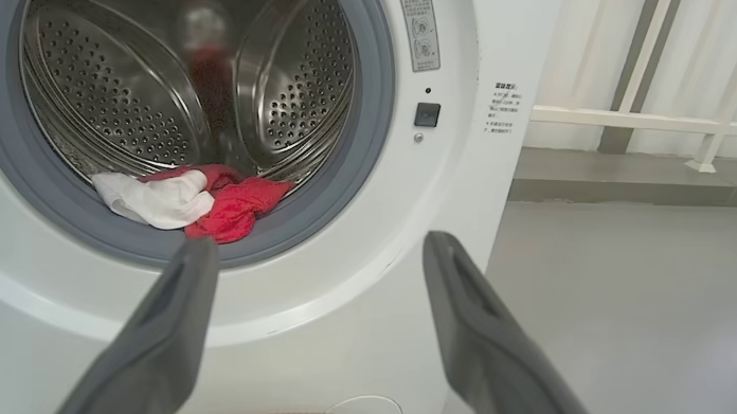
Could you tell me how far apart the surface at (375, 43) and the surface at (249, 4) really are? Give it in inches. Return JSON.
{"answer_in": 14}

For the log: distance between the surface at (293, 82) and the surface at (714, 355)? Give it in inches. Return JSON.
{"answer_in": 36}

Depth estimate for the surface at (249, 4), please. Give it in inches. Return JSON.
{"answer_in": 28}

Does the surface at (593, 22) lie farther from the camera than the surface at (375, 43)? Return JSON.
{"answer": true}

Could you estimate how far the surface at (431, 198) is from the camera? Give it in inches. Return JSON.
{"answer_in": 20}

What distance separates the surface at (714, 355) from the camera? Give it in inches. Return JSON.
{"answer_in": 39}

